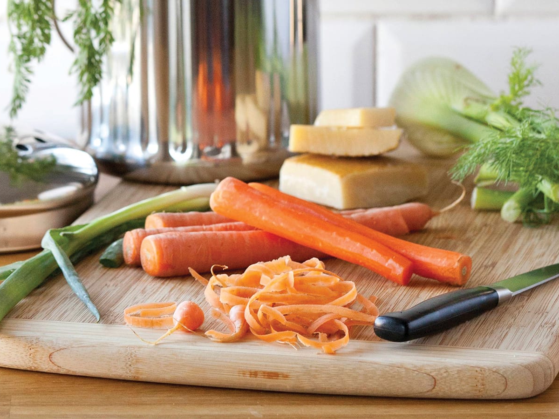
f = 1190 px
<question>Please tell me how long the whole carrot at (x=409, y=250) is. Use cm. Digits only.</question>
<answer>20</answer>
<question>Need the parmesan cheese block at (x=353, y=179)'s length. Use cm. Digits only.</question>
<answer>14</answer>
